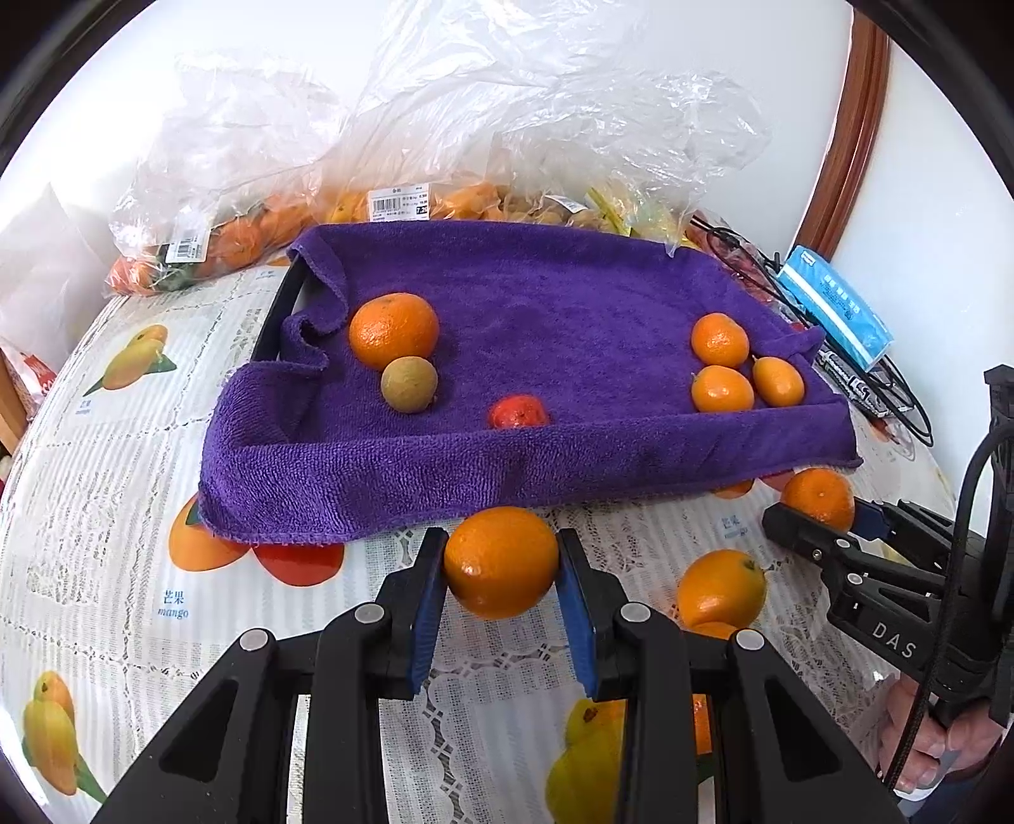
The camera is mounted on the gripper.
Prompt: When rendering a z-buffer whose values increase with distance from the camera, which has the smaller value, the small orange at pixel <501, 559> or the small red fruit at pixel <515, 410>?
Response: the small orange

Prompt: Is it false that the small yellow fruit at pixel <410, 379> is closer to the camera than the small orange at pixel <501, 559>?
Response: yes

